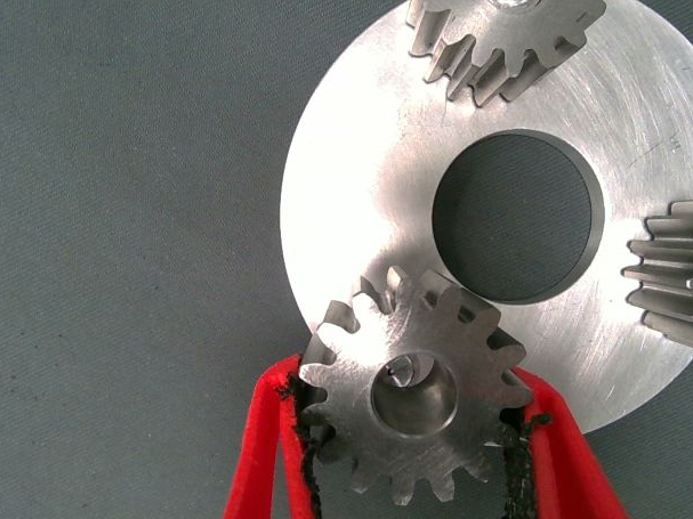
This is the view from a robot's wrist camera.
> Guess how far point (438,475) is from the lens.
8.0 cm
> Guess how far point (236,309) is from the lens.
13.2 cm
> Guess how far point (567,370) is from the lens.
12.6 cm
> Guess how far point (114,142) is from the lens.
13.0 cm
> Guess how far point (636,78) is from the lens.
11.9 cm
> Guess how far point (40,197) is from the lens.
13.1 cm
